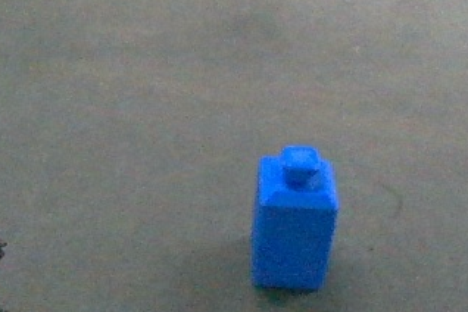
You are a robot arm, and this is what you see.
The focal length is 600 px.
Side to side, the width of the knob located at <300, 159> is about 0.8 in.
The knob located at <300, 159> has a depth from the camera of 13.5 in.
